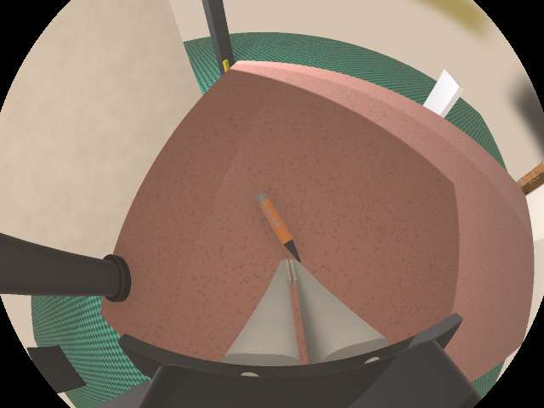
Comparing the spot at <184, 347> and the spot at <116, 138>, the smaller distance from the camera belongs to the spot at <184, 347>.
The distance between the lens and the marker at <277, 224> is 23.7cm.
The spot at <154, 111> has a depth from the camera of 45.3cm.
